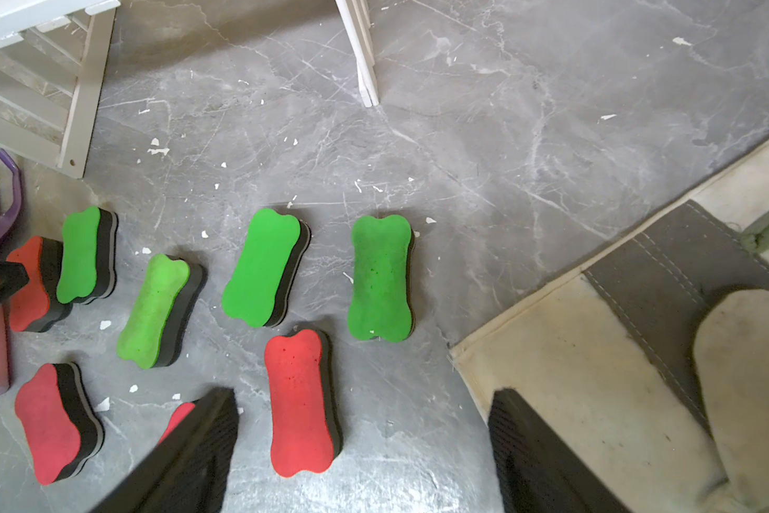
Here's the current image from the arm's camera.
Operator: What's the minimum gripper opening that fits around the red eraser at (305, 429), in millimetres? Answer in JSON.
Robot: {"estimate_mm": 36}
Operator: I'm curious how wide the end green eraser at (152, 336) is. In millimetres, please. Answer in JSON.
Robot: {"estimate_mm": 38}
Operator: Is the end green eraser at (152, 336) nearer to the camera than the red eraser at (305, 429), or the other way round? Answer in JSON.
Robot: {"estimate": "red eraser"}
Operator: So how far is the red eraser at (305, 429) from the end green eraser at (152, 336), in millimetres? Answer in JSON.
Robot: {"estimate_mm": 123}
